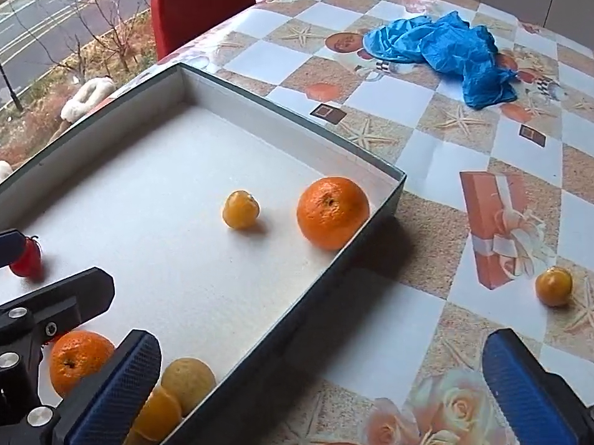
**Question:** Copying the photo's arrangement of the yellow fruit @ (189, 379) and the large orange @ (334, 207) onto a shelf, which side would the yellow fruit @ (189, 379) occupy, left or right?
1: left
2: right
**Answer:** 1

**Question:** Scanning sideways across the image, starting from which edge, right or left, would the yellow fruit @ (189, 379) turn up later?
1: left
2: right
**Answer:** 2

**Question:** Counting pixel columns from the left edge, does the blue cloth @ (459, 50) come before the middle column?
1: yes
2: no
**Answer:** 2

